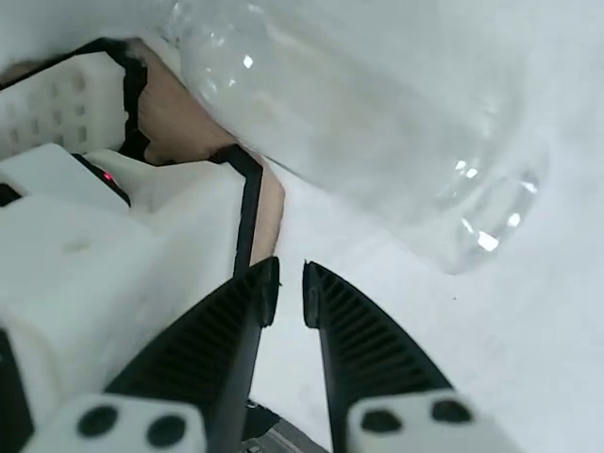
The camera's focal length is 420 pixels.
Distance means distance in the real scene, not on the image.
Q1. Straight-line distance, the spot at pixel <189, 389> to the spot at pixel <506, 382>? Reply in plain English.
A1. The direct distance between the spot at pixel <189, 389> and the spot at pixel <506, 382> works out to 5.3 inches.

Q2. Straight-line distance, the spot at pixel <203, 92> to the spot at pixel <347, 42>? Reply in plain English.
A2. The direct distance between the spot at pixel <203, 92> and the spot at pixel <347, 42> works out to 2.2 inches.

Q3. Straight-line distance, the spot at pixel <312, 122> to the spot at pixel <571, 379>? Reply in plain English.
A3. The direct distance between the spot at pixel <312, 122> and the spot at pixel <571, 379> works out to 5.4 inches.

